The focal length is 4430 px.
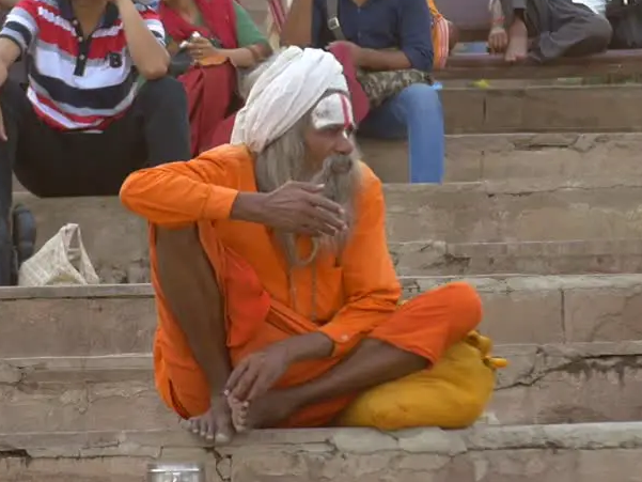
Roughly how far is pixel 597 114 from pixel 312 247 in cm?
925

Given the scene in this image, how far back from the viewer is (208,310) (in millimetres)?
10796

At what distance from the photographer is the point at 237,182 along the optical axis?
1120cm

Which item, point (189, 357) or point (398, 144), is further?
point (398, 144)

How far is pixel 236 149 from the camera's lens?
11289mm

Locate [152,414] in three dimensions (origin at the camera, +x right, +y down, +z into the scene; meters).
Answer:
(-0.46, 0.48, 12.19)

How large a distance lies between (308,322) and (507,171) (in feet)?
21.7

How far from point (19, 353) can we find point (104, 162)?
7.93ft

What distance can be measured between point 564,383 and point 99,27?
3.92m

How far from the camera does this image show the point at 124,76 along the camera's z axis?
1544 cm

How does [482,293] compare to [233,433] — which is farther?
[482,293]

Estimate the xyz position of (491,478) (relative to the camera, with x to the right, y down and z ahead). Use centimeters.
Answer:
(41, 57, 1060)

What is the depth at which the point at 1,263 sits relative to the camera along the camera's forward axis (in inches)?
551

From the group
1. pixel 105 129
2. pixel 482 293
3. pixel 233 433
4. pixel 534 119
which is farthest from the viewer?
pixel 534 119

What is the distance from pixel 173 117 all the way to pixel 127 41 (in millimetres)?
308

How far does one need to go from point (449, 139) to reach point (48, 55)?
287 cm

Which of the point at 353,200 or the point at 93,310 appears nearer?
the point at 353,200

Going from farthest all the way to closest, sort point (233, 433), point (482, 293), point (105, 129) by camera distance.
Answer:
point (105, 129), point (482, 293), point (233, 433)

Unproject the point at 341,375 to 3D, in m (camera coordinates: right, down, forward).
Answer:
(0.05, 0.33, 10.82)

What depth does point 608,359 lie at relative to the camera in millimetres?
12158

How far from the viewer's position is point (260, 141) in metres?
11.3

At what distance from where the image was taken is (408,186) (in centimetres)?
1531

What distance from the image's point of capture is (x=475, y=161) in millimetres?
17736
